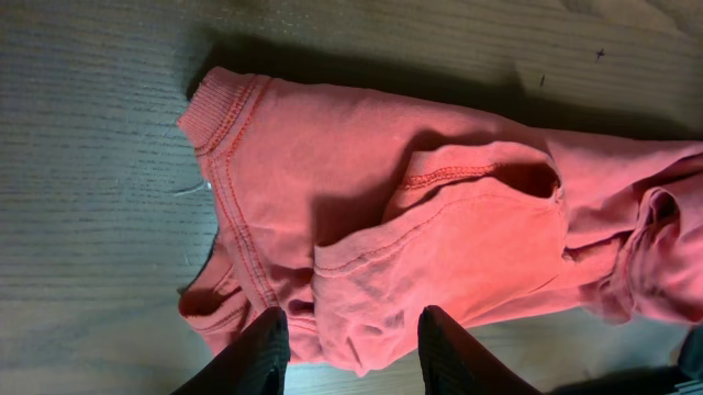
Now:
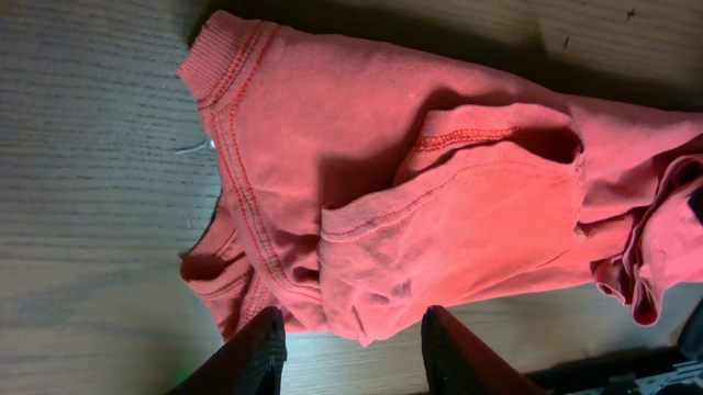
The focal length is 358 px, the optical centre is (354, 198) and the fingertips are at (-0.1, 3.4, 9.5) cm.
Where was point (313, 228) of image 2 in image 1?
[307, 262]
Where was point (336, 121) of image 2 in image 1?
[326, 163]
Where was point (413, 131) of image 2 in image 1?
[399, 170]
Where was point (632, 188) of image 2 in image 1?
[615, 213]
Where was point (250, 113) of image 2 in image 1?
[245, 159]
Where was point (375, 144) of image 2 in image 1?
[364, 182]
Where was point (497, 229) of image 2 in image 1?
[486, 258]
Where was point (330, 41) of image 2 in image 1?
[318, 90]
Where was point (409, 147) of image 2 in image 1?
[396, 185]
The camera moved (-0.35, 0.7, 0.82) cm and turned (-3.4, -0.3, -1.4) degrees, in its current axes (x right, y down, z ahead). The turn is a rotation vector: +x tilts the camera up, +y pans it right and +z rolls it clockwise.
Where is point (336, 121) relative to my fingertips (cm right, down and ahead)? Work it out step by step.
Match in image 1: (326, 163)
Lens distortion: small
Without the rotation = (326, 163) rotated by (3.4, 0.3, 1.4) degrees = (329, 141)
Parallax in y = 141 − 121 = 20 px
Pixels from centre = 141 − 198 = -57 px
Depth = (focal length × move down − pixels from centre × move ahead) / parallax = (358 × 0.7 − (-57) × 0.82) / 20 = (250.6 − (-46.74)) / 20 = 297.34 / 20 = 14.9 cm
Right of the camera = (x − centre x) × depth / focal length = (336 − 354) × 14.9 / 358 = -0.7 cm
Down from the camera = (y − centre y) × depth / focal length = (121 − 198) × 14.9 / 358 = -3.2 cm
Offset = (right, down, depth) − fingertips = (-0.7, -3.2, 14.9) − (-0.1, 3.4, 9.5) = (-0.6, -6.6, 5.4) cm
Between the fingers? no
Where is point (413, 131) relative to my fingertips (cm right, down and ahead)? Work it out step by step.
Match in image 1: (399, 170)
Lens distortion: small
Without the rotation = (399, 170) rotated by (3.4, 0.3, 1.4) degrees = (402, 150)
Parallax in y = 150 − 131 = 19 px
Pixels from centre = 150 − 198 = -48 px
Depth = (focal length × move down − pixels from centre × move ahead) / parallax = (358 × 0.7 − (-48) × 0.82) / 19 = (250.6 − (-39.36)) / 19 = 289.96 / 19 = 15.3 cm
Right of the camera = (x − centre x) × depth / focal length = (413 − 354) × 15.3 / 358 = 2.5 cm
Down from the camera = (y − centre y) × depth / focal length = (131 − 198) × 15.3 / 358 = -2.9 cm
Offset = (right, down, depth) − fingertips = (2.5, -2.9, 15.3) − (-0.1, 3.4, 9.5) = (2.6, -6.3, 5.8) cm
Between the fingers? no
